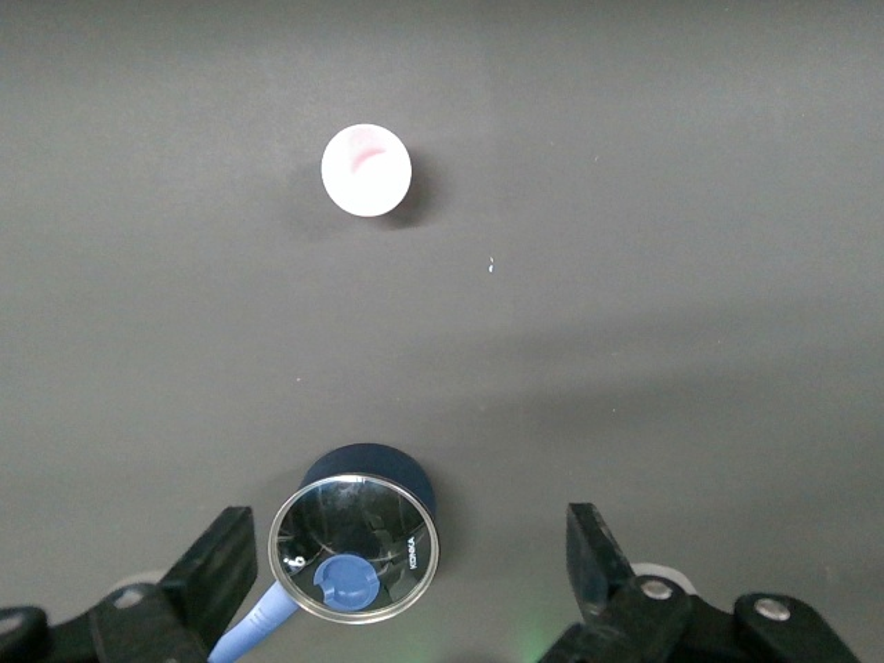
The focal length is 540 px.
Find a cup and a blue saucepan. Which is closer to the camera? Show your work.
Cup: at (366, 170), depth ≈ 52.5 cm
Blue saucepan: at (373, 459), depth ≈ 57.8 cm
Depths: 52.5 < 57.8
Closer: cup
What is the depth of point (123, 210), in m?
0.536
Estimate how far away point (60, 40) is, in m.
0.499
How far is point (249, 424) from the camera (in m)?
0.592
